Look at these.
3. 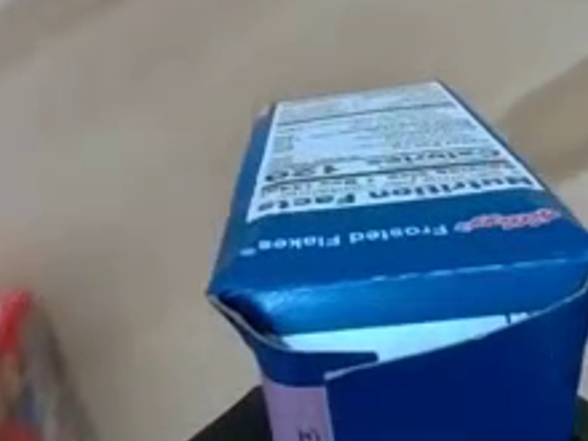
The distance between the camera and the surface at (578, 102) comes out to 0.24 m.
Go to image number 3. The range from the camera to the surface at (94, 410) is 0.25 m.
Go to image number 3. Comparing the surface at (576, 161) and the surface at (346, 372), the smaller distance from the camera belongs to the surface at (346, 372).
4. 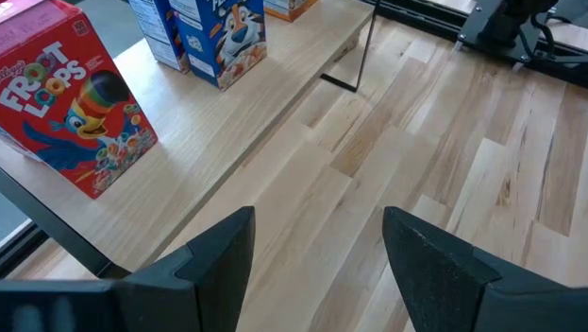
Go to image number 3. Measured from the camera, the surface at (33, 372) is 0.22 m away.
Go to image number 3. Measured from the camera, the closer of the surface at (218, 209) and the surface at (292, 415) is the surface at (292, 415).
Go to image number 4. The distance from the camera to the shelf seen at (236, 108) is 0.30 m.
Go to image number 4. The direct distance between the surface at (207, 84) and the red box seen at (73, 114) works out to 0.14 m.
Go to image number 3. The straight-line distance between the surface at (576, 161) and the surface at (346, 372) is 0.18 m.
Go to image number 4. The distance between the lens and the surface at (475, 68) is 0.55 m.
